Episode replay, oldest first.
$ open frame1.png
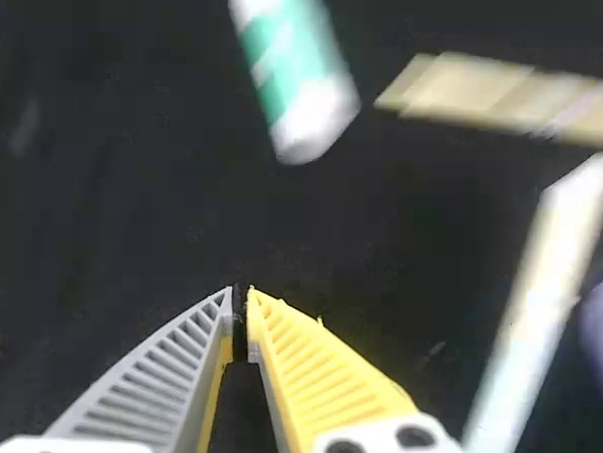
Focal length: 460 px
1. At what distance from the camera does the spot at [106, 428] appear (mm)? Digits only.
80
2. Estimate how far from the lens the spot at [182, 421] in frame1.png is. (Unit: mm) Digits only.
83
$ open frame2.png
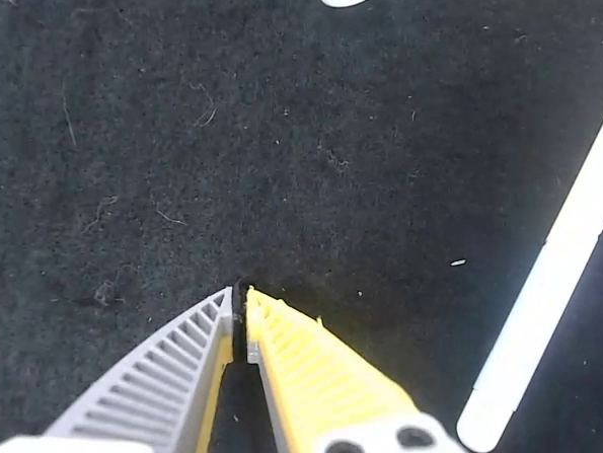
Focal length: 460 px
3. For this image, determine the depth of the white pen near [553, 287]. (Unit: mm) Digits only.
142
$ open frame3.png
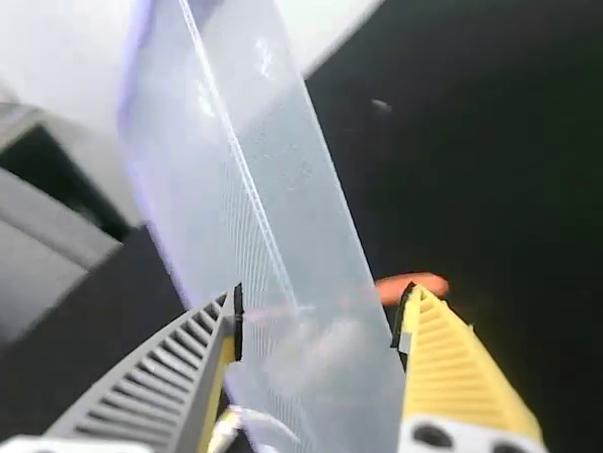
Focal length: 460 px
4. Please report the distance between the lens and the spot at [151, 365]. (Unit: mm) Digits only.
97
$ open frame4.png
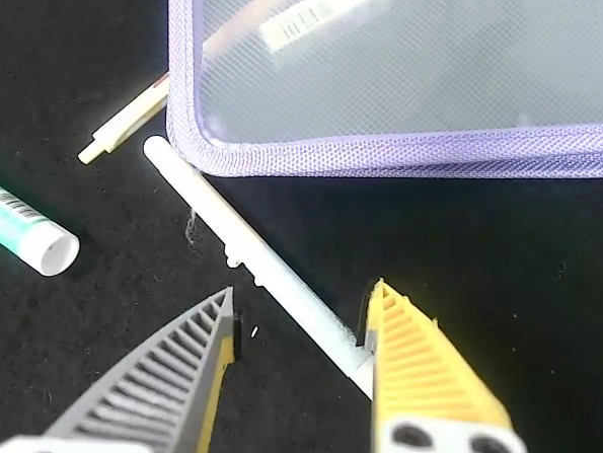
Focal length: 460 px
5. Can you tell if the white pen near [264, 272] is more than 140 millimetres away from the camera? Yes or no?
Yes
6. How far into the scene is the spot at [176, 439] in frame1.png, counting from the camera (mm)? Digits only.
79
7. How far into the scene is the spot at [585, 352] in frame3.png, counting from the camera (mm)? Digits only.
230
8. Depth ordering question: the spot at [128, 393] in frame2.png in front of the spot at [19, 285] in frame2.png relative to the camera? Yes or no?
Yes
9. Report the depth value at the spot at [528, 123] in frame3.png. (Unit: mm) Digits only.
394
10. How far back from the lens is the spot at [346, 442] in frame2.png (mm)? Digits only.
75
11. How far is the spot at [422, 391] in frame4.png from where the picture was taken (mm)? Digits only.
92
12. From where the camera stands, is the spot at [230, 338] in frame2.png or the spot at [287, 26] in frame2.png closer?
spot at [230, 338] in frame2.png
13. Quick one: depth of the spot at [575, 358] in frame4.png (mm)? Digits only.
158
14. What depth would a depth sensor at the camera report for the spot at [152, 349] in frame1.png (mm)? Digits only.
103
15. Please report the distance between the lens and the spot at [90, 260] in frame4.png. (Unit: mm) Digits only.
211
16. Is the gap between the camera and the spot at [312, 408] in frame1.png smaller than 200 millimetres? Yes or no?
Yes
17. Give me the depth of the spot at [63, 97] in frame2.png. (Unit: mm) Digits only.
149
